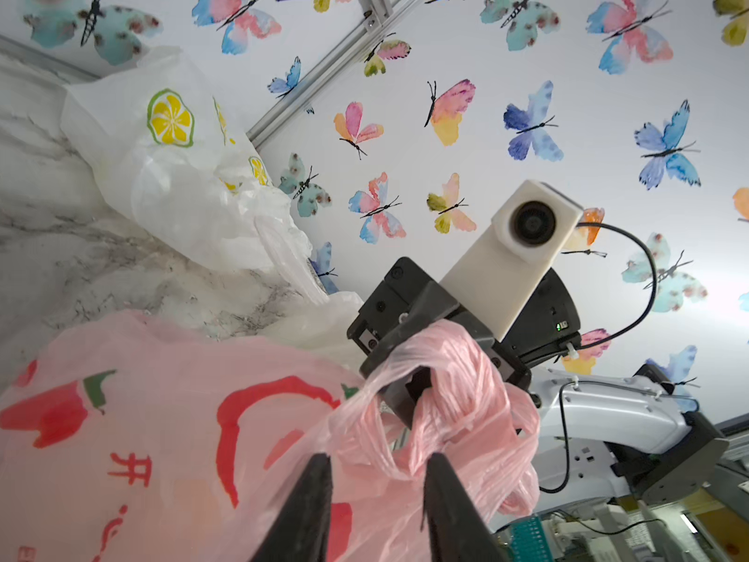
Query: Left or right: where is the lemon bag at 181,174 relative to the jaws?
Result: Left.
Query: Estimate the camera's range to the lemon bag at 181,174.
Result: 0.367 metres.
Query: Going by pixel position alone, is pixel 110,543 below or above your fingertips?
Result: Below.
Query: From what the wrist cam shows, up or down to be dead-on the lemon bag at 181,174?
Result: Up.
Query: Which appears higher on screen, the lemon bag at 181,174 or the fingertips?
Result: The lemon bag at 181,174.
